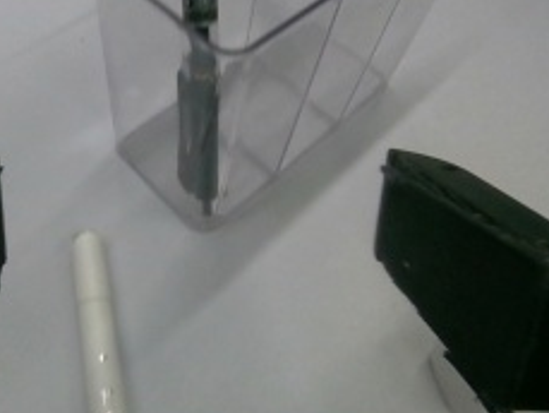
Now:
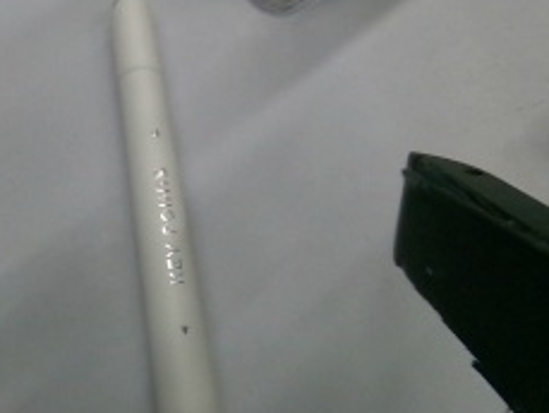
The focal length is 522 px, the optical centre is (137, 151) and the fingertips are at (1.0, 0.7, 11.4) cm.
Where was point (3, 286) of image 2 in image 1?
out of view
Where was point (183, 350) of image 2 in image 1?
out of view
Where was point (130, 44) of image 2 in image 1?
[85, 277]
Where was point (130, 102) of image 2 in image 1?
[85, 329]
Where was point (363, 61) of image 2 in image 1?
[270, 270]
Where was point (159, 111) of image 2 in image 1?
[107, 336]
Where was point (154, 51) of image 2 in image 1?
[105, 280]
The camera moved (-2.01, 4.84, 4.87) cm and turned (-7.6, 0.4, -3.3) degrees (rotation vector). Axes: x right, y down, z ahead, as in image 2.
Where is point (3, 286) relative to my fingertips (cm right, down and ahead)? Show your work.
Match in image 1: out of view, so can't triangulate
Depth: about 12.5 cm
Right of the camera = (x - centre x) * depth / focal length = (3 - 137) * 12.5 / 522 = -3.2 cm
Down from the camera = (y - centre y) * depth / focal length = (286 - 151) * 12.5 / 522 = 3.2 cm
From the fingertips = (right, down, depth) - fingertips = (-3.2, 3.2, 12.5) - (1.0, 0.7, 11.4) = (-4.2, 2.5, 1.1) cm
Between the fingers? no
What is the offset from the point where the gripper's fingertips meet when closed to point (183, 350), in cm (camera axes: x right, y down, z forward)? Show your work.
Match in image 1: out of view, so can't triangulate
Depth: about 10.8 cm
Right of the camera = (x - centre x) * depth / focal length = (183 - 137) * 10.8 / 522 = 1.0 cm
Down from the camera = (y - centre y) * depth / focal length = (350 - 151) * 10.8 / 522 = 4.1 cm
From the fingertips = (right, down, depth) - fingertips = (1.0, 4.1, 10.8) - (1.0, 0.7, 11.4) = (0.0, 3.4, -0.6) cm
Between the fingers? no
